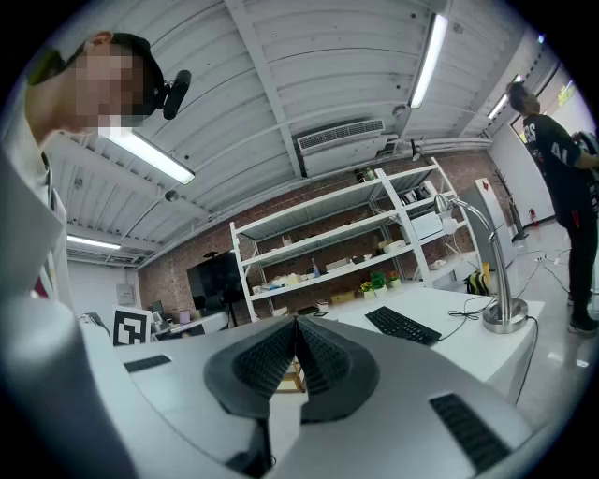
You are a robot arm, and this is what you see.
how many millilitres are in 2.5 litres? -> There are 2500 millilitres in 2.5 litres.
Can you measure the keyboard located at (401,326) to pixel (311,260)? In m, please. -> 1.71
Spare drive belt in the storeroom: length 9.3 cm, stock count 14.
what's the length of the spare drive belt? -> 9.3 cm
Which is farther out, pixel (224,233) or pixel (216,177)? -> pixel (224,233)
Say the depth of the keyboard located at (401,326). In m, please. -> 0.44
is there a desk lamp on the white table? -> Yes, a silver one.
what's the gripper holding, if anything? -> Nothing that I can see.
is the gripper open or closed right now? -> It looks closed, with the fingertips meeting.
